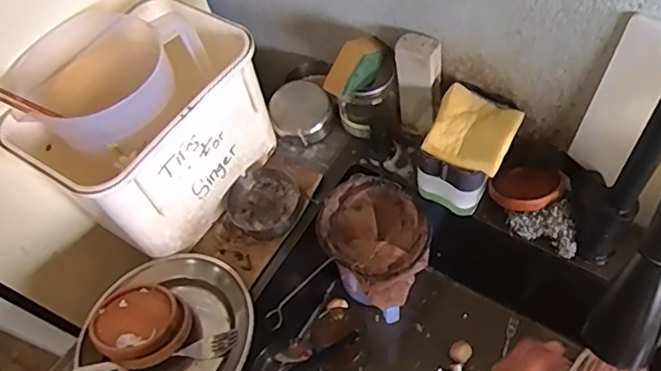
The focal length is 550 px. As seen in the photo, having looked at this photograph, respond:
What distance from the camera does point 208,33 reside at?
0.70 meters

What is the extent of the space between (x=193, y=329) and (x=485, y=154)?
16.42 inches

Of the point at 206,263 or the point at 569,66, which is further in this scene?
the point at 206,263

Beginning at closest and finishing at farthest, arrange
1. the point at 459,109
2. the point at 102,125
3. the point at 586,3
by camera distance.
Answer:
1. the point at 586,3
2. the point at 102,125
3. the point at 459,109

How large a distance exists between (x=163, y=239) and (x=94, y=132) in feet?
0.54

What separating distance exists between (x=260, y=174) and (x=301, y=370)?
12.04 inches

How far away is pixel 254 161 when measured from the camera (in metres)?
0.80

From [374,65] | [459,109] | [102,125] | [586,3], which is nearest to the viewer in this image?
[586,3]

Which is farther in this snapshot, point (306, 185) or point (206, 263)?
point (306, 185)

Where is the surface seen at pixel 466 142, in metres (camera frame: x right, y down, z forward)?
(0.168, -0.053, 0.666)

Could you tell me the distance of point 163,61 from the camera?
62.3 cm

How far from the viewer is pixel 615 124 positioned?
0.61 meters

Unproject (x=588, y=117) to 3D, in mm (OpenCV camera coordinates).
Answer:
(310, -82, 635)

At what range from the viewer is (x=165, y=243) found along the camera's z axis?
0.72 meters

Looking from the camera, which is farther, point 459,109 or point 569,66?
point 459,109

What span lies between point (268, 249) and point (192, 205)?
0.12 meters

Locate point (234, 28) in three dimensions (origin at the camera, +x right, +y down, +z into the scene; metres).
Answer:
(-0.121, -0.200, 0.704)

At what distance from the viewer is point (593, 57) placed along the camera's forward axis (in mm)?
587

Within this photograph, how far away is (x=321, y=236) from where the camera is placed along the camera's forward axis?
29.35 inches

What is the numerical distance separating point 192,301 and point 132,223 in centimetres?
13.5

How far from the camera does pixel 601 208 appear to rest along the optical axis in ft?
2.23

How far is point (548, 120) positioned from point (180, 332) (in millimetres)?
537

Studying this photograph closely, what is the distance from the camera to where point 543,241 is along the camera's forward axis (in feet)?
2.32
